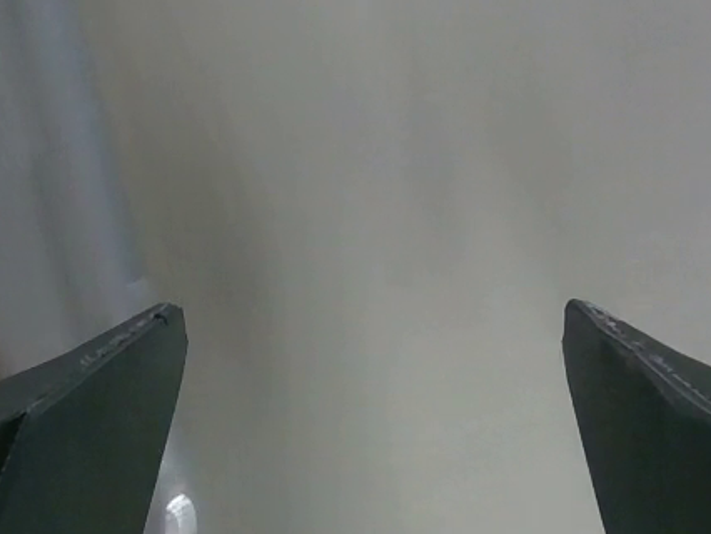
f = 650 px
Operator: distance camera the spot at pixel (212, 151)
Reply in plain English.
Robot: Roughly 32.9 cm from the viewpoint.
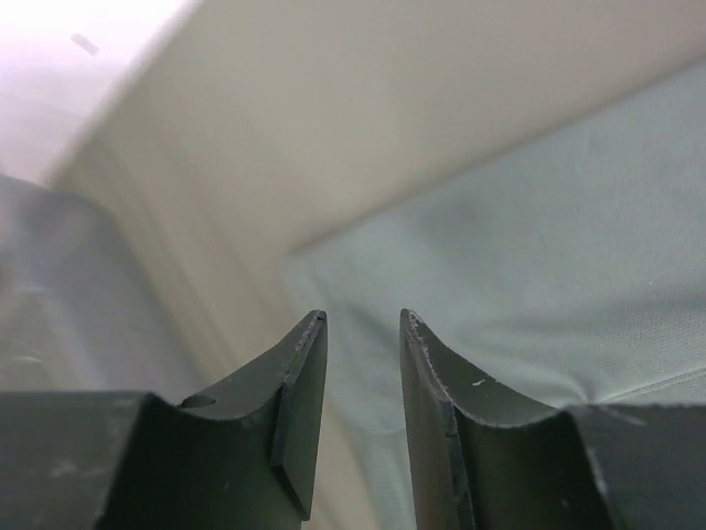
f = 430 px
Operator: distance camera the spot at pixel (386, 154)
Reply in plain English.
Robot: Roughly 23.0 cm from the viewpoint.
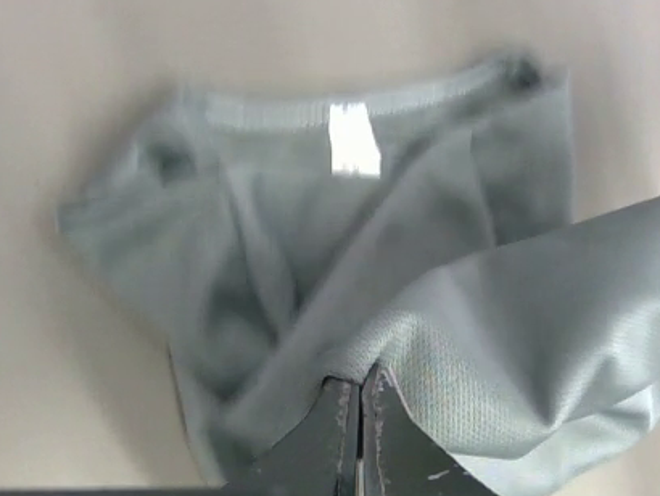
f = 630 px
Operator: distance camera the spot at pixel (277, 364)
Reply in plain English.
Robot: Roughly 22.3 cm from the viewpoint.
